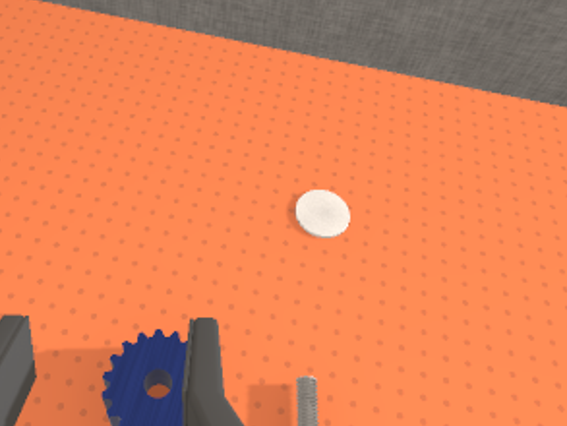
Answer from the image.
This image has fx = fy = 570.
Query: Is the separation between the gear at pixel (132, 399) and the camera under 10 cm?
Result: no
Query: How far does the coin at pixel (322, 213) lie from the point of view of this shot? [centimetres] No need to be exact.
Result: approx. 27 cm
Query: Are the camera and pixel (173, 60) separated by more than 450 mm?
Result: no
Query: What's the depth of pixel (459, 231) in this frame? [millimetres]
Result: approx. 282 mm
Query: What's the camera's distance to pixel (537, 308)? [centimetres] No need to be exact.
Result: approx. 27 cm
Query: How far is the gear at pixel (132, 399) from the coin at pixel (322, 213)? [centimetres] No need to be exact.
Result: approx. 12 cm
